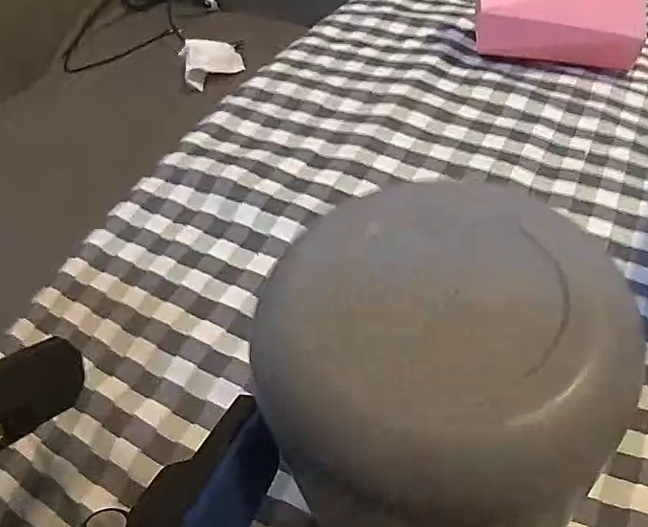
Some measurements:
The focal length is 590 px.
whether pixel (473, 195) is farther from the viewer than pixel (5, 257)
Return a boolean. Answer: False
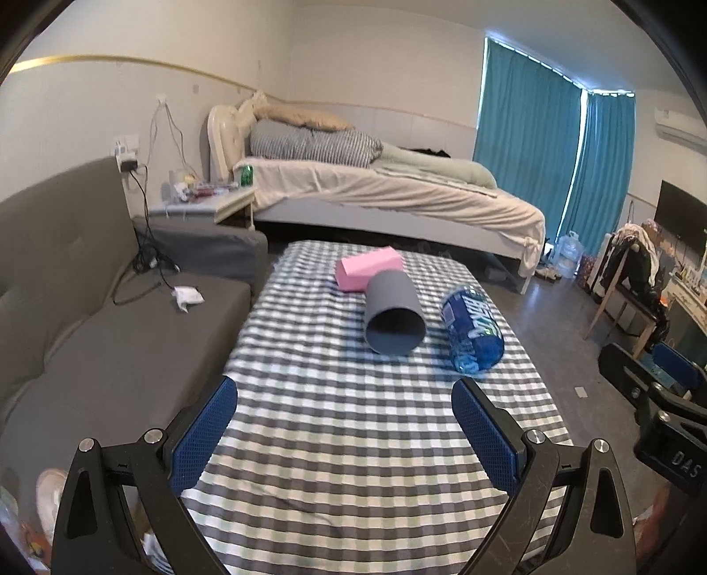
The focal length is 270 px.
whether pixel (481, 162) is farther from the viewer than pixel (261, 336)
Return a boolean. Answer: True
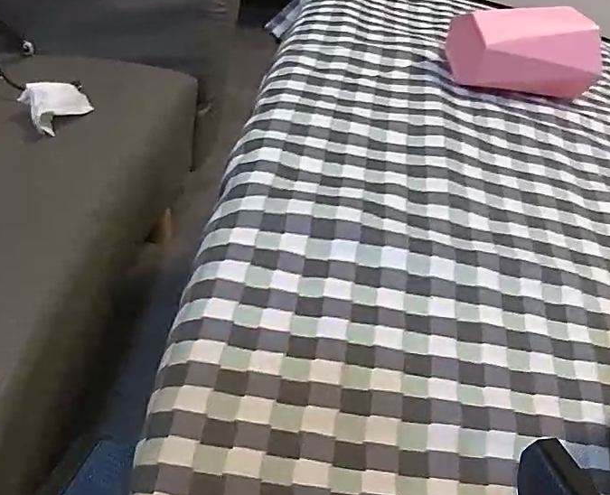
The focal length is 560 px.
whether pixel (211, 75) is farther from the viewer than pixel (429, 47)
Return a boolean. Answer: True
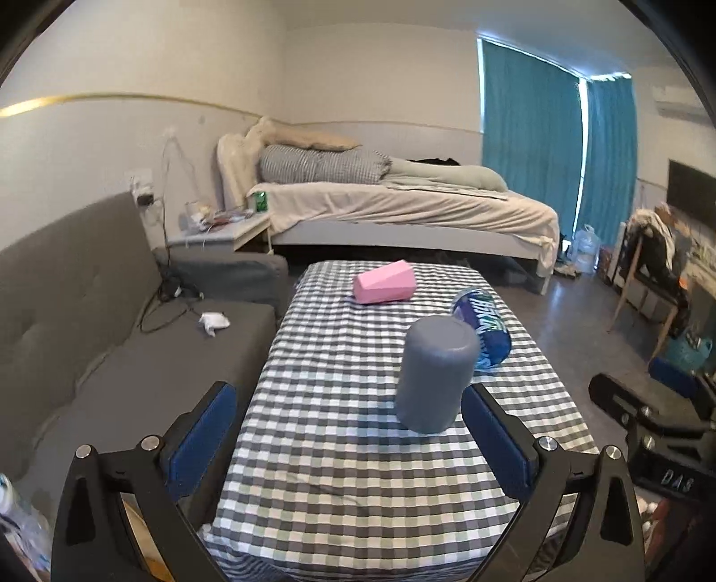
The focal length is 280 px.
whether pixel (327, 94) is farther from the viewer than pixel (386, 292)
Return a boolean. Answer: True
